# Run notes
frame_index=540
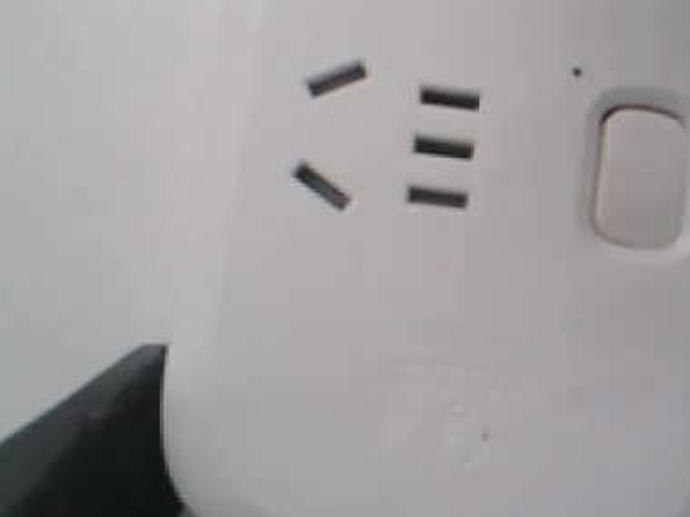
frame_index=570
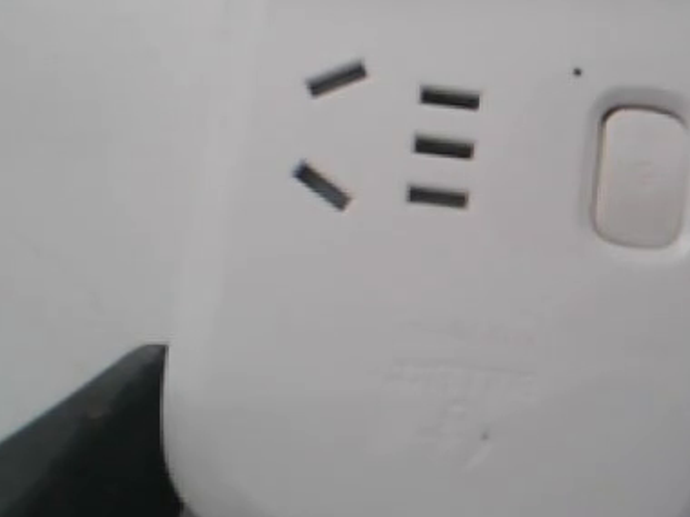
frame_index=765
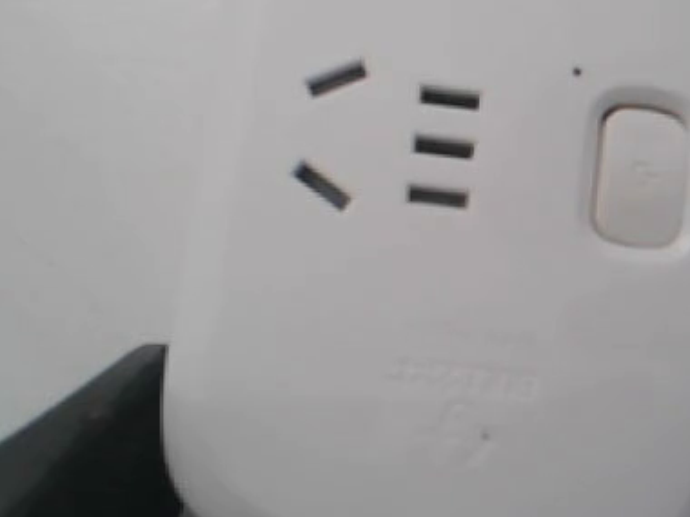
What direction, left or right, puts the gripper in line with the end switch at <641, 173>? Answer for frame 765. Right
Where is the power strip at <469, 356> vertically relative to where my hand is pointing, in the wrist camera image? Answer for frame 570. 1.9 cm up
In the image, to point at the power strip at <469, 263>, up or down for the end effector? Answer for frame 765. Up
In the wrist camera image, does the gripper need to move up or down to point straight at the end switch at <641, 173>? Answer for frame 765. Up
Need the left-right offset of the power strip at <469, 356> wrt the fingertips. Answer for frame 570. 0.1 cm to the right
